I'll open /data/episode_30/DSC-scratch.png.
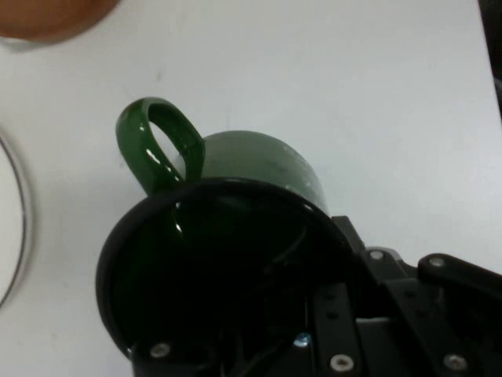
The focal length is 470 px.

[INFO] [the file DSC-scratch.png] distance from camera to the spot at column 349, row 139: 29.6 centimeters
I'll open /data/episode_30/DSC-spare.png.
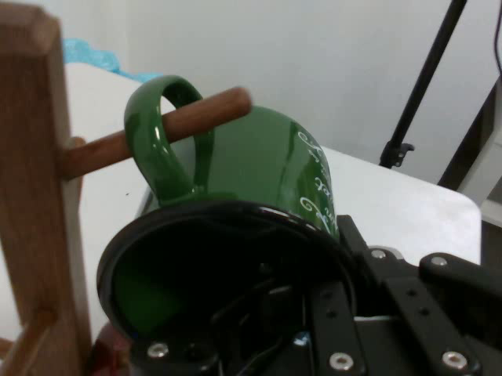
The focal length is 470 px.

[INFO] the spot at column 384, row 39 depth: 94.5 centimeters
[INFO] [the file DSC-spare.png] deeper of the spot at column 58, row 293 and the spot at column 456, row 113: the spot at column 456, row 113
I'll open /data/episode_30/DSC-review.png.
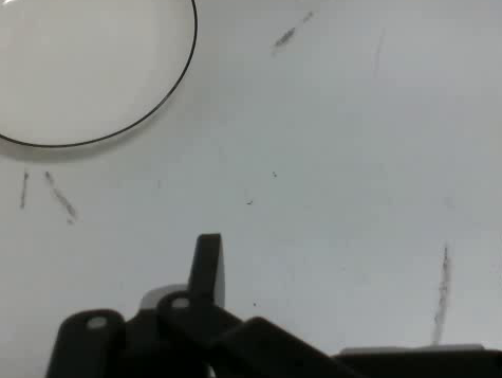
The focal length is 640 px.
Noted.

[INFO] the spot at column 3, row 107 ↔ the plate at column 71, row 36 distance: 7.3 centimeters
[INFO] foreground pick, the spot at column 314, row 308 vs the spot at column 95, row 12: the spot at column 314, row 308
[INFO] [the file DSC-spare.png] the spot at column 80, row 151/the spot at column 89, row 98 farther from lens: the spot at column 89, row 98
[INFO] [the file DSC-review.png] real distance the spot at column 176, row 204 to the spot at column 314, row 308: 11.5 centimeters
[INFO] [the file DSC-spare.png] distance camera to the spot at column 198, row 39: 104.8 centimeters
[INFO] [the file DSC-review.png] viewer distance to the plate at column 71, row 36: 47.5 centimeters
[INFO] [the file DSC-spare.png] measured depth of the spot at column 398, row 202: 57.2 centimeters
